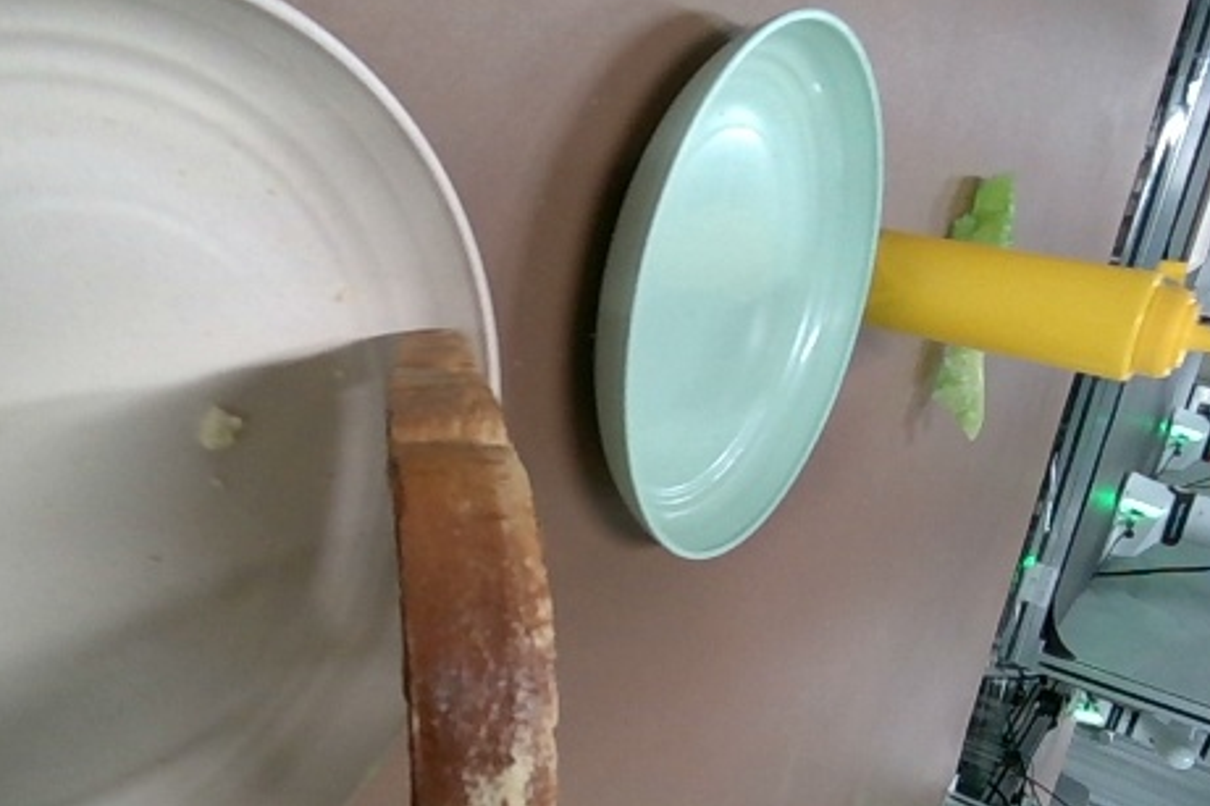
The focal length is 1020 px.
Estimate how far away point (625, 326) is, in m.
0.307
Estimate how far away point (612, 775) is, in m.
0.460
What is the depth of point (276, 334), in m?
0.220
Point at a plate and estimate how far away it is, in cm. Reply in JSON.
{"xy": [749, 224], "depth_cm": 39.2}
